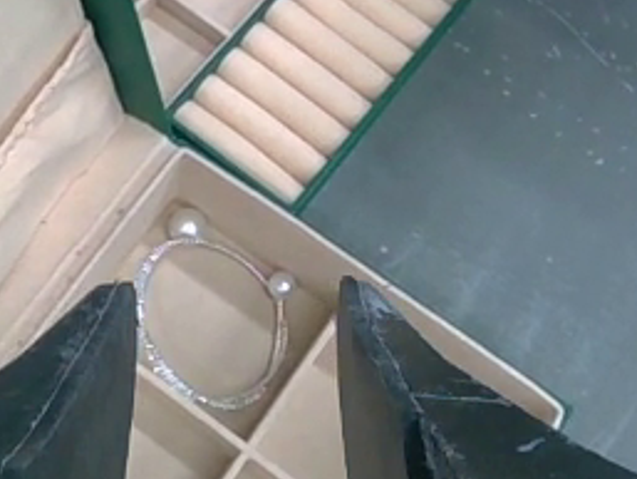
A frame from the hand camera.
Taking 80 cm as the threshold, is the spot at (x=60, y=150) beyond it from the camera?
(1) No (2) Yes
1
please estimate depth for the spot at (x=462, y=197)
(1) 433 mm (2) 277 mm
1
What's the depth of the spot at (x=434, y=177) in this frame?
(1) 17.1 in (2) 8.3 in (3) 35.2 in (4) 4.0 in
1
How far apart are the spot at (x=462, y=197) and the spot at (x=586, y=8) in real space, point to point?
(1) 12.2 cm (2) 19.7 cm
1
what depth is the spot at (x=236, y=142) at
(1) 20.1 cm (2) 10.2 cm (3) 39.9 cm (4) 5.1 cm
3
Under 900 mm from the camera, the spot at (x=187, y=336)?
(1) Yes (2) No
1
